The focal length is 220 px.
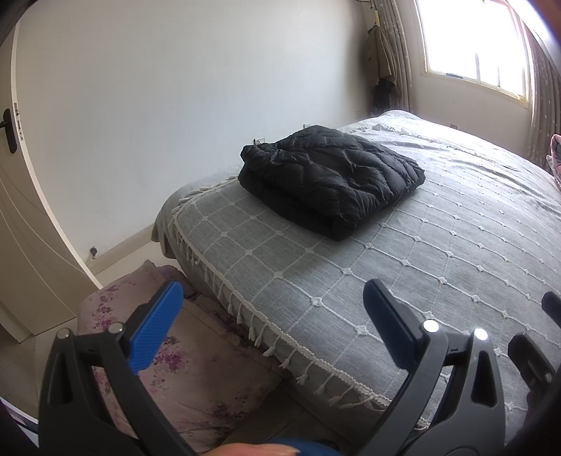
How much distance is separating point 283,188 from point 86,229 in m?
1.161

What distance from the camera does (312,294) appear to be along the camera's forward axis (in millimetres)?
280

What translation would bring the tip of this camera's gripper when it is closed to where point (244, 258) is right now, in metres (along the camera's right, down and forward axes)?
(-0.046, 0.026, 0.233)

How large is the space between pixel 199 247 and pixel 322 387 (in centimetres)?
33.0

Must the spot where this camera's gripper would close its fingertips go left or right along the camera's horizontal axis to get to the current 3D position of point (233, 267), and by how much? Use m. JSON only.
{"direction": "left", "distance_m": 0.063}

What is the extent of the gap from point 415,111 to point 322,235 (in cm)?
267.0

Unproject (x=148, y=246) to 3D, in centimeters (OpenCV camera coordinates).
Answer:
(-70.9, 13.4, 109.3)

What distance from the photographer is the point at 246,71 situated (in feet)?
3.760

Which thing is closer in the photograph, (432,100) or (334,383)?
(334,383)

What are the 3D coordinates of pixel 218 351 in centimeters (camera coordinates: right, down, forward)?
(-9.3, 22.9, 32.7)

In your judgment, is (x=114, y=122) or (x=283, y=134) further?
(x=283, y=134)

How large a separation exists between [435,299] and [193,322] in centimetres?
43.3

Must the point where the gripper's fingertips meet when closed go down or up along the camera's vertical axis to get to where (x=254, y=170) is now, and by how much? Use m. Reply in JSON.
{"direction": "up", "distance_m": 0.147}

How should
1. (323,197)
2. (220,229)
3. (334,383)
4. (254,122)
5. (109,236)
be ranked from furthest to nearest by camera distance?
(254,122)
(109,236)
(220,229)
(323,197)
(334,383)

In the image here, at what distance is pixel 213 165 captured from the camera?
4.208 feet

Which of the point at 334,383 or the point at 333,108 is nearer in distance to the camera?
the point at 334,383

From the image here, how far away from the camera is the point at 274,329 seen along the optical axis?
0.257 m

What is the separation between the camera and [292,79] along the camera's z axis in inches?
54.45

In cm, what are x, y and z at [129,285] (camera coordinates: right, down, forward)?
(-35.0, 15.4, 43.5)

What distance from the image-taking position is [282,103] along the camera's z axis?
1417mm

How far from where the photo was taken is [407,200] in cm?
40.9

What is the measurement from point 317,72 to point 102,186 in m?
1.796

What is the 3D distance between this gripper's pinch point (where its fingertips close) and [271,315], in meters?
0.165

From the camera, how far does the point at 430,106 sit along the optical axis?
68.70 inches

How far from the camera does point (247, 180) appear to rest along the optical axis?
48.9cm

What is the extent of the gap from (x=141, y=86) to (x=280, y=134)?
1.033 meters

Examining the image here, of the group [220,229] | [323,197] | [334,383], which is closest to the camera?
[334,383]
